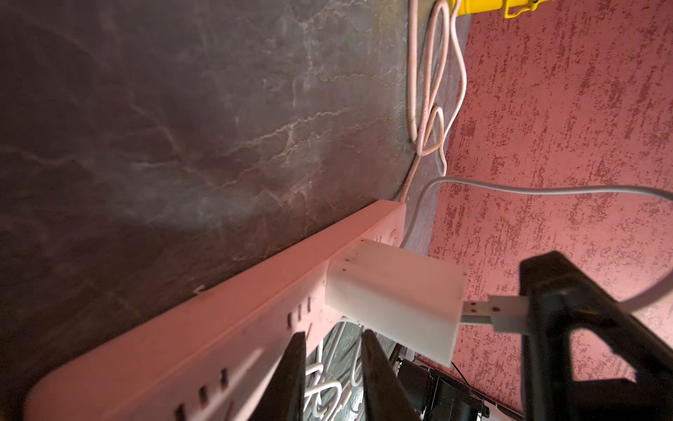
Input: Dragging the mouse pointer from the pink power strip to the white charger block at (x=393, y=302) in this image, which way would it move, right or left?
Options: right | left
Output: right
Input: If the white charger block at (x=393, y=302) were pushed sideways until it fit snugly against the pink power strip, which way would it travel in the photo, left or right?
Options: left | right
Output: left
